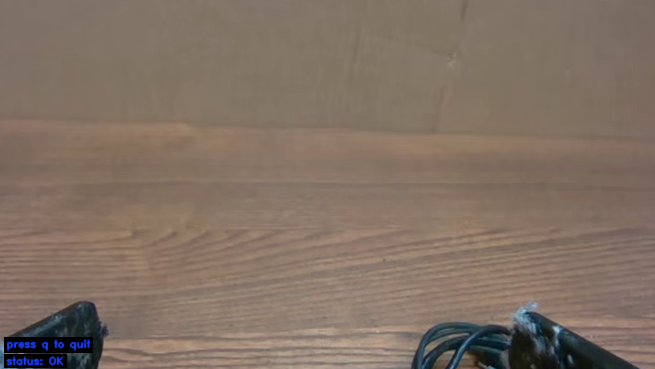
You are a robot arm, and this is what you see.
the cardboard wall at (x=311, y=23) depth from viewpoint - 56.0 centimeters
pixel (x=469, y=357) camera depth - 30.3 centimeters
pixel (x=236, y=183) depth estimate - 46.9 centimeters
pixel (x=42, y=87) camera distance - 53.7 centimeters
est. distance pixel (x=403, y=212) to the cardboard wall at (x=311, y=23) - 28.6 centimeters
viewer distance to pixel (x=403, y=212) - 45.5 centimeters
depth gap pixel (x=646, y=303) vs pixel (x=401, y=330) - 5.8 centimeters
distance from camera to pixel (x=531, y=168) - 59.0 centimeters
